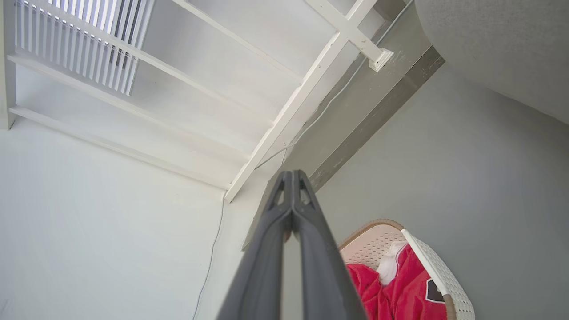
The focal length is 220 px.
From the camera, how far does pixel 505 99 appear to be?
0.44m

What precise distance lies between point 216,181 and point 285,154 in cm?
36.1

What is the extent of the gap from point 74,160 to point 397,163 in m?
1.12

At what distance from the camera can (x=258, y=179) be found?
114.3cm

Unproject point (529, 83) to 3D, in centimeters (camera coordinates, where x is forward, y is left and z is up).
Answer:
(25.3, -30.1, 9.1)

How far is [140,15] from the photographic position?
674 mm

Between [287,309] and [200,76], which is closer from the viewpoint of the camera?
[287,309]

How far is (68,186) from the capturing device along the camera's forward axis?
78.1cm

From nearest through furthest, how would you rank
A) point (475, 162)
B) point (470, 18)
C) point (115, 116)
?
point (470, 18) < point (475, 162) < point (115, 116)

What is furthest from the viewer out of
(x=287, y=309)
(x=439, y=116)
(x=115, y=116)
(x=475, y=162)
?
(x=115, y=116)

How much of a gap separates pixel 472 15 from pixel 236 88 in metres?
0.85

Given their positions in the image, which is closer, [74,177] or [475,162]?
[475,162]

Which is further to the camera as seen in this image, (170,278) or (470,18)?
(170,278)

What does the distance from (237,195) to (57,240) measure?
2.267ft

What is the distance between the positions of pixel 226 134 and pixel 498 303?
1.05 meters

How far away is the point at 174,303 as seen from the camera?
93.0cm

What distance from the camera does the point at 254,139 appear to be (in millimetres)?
1118

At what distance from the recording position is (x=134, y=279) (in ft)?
2.84

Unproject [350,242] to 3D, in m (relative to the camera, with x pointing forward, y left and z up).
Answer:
(0.463, -0.141, -0.181)

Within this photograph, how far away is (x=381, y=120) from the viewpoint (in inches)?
27.58

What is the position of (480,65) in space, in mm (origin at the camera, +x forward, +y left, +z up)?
(314, -292, 138)

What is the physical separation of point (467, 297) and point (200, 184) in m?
0.96

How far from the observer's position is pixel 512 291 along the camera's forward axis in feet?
1.04
